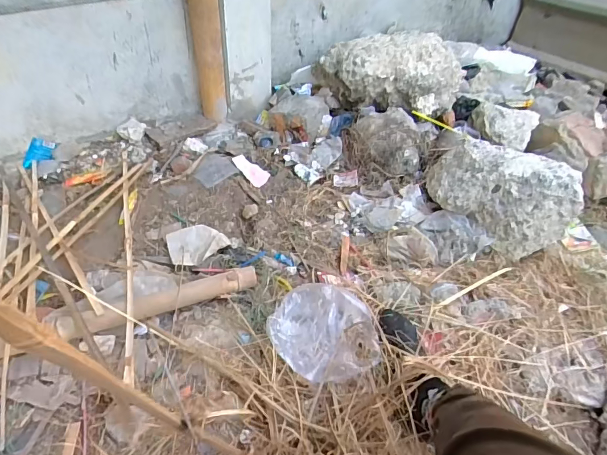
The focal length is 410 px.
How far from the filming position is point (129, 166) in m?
1.203

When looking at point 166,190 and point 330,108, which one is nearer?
point 166,190

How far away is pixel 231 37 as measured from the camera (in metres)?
1.255

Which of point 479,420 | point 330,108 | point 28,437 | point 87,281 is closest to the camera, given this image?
point 479,420

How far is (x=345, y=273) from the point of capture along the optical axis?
98.6 centimetres

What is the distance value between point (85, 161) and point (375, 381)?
107.8 cm

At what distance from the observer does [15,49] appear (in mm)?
1037

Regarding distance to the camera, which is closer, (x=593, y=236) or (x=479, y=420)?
(x=479, y=420)

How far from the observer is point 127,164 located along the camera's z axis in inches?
47.74

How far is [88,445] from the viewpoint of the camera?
66.2cm

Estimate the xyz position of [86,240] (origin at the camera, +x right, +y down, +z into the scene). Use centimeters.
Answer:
(-54.8, 3.2, 99.1)

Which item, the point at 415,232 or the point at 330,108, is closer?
the point at 415,232

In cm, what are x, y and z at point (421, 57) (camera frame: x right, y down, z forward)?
(35.9, -52.0, 126.2)

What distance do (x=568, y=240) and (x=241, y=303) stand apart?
2.822ft

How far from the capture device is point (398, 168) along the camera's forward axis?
3.882 feet

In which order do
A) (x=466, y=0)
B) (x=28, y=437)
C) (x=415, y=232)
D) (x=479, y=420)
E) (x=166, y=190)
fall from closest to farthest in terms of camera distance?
(x=479, y=420)
(x=28, y=437)
(x=415, y=232)
(x=166, y=190)
(x=466, y=0)

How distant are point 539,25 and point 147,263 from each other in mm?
1855

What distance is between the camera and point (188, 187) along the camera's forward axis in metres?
1.174

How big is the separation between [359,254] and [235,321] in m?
0.358

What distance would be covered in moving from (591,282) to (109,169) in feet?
4.352

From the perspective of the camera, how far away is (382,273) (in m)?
0.972

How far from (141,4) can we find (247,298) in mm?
891

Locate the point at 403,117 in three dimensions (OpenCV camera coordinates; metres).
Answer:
(0.300, -0.333, 1.244)
